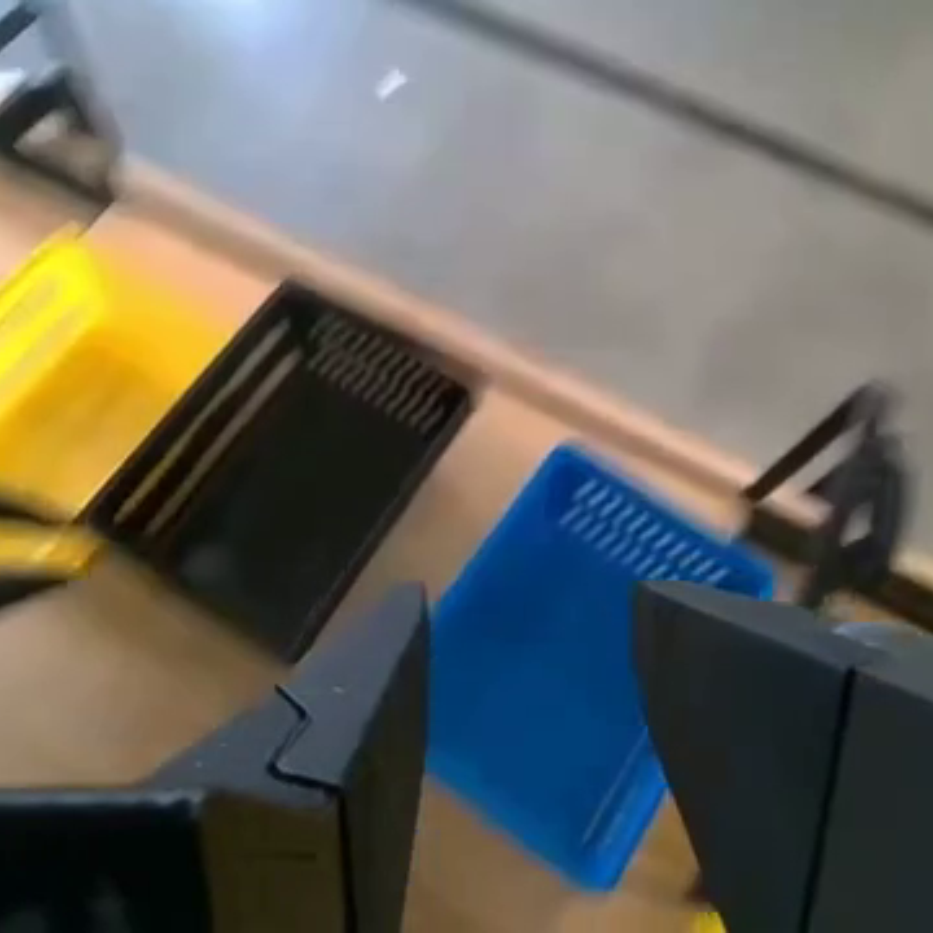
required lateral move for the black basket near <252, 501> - left
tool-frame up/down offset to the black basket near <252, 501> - 4.7 inches down
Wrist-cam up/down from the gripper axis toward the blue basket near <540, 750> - down
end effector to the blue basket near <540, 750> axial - 9.1 inches
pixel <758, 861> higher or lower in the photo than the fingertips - lower
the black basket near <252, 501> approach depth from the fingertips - 12.7 inches
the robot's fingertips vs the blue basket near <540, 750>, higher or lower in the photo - higher
